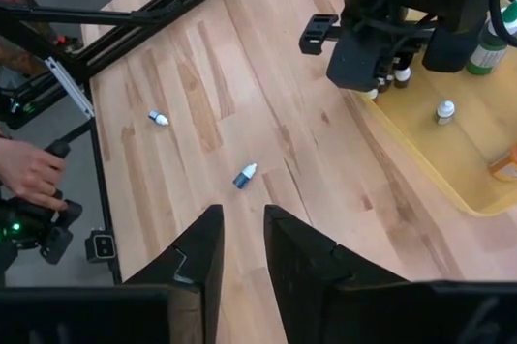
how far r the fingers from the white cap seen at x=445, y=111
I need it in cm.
40.4
